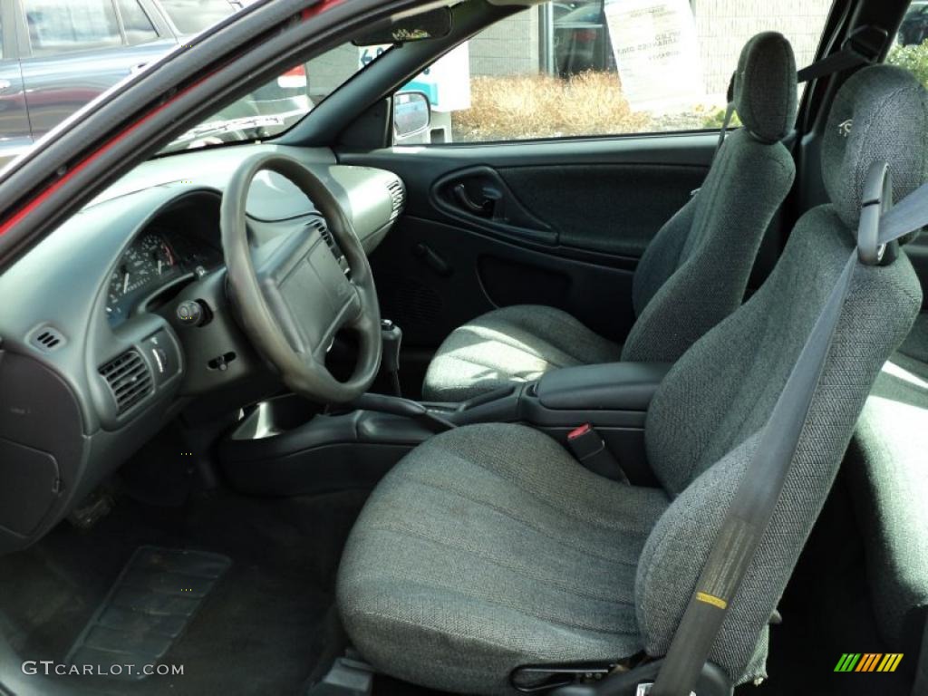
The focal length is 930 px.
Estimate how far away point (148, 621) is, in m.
1.890
